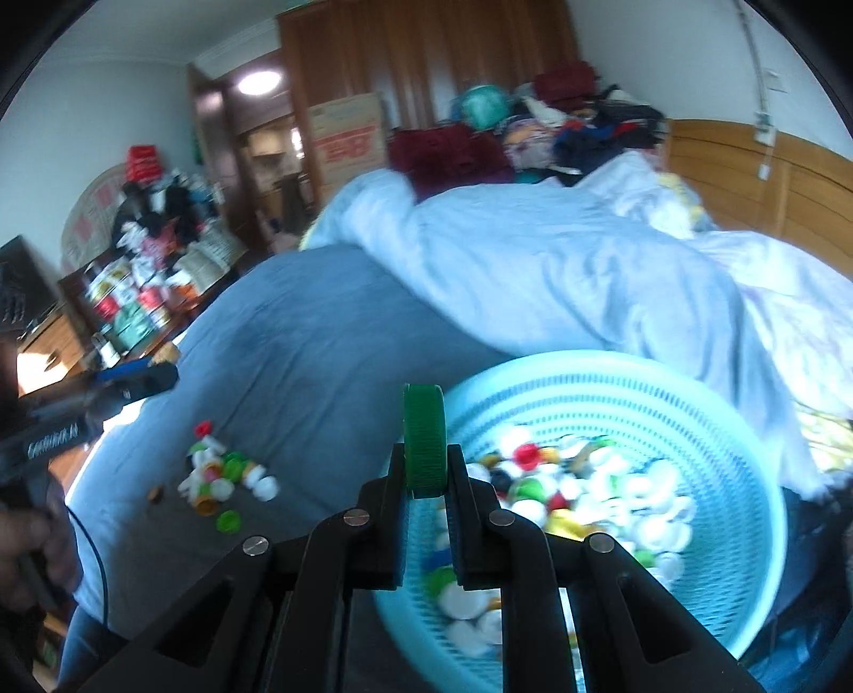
Teleop here, how wide is the green bottle cap seen at (x=424, y=443) so I can set the jaws (mm)? Digits only.
14
How far away from the viewer does the rumpled pale quilt seen at (x=560, y=251) sit (mm)? Digits only.
599
Say which is nearer to the lens: the green bottle cap seen at (x=424, y=443) or the light blue plastic basket seen at (x=693, y=421).
green bottle cap
